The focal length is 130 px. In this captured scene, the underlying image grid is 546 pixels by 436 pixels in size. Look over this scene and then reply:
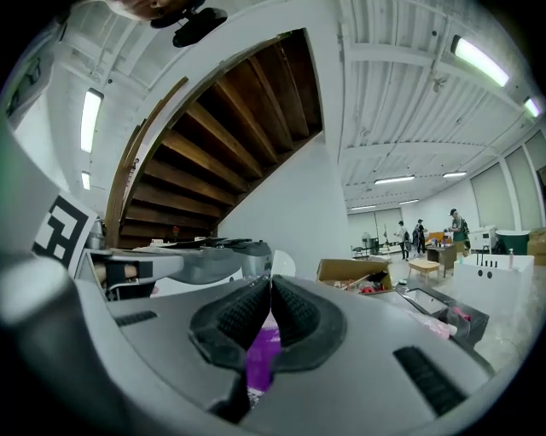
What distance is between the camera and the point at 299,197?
1544 mm

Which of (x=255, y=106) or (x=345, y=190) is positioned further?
(x=345, y=190)

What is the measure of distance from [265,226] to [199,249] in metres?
1.115

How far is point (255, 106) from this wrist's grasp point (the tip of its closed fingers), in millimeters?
1299

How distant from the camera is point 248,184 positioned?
1737 mm

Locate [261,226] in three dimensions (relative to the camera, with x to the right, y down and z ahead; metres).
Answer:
(-0.144, 0.162, 1.639)

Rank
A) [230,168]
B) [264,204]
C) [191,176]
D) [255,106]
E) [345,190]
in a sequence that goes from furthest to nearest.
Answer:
1. [345,190]
2. [264,204]
3. [230,168]
4. [191,176]
5. [255,106]

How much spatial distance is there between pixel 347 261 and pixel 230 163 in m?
1.438

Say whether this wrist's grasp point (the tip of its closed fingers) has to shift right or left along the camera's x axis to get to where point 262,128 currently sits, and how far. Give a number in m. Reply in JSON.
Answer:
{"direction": "left", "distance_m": 0.100}

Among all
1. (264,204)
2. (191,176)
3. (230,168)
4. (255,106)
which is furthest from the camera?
(264,204)

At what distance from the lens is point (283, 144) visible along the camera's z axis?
1.462m

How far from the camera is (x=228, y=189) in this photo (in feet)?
5.256

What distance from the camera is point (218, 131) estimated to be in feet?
2.965

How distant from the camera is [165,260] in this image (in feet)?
0.417

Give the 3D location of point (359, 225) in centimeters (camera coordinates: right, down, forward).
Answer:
(310.3, 42.1, 408.1)

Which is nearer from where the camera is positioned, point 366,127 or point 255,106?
point 255,106

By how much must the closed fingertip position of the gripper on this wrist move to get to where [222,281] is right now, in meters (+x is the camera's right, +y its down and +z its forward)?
(-0.205, 0.234, 0.379)

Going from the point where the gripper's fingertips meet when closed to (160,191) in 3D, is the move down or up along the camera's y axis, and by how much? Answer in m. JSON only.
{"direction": "up", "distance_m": 0.272}

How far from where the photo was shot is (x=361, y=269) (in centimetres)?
83.2

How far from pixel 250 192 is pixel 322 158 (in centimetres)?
104.0

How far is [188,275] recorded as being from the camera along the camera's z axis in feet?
1.246

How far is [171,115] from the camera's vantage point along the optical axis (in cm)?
58.0

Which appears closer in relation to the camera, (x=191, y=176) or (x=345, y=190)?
(x=191, y=176)

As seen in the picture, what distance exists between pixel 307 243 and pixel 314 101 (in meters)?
1.634

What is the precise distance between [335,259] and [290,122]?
1.470 metres

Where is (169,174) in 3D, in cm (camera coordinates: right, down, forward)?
(-89.6, -33.5, 91.7)

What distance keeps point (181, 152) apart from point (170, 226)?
3.509 ft
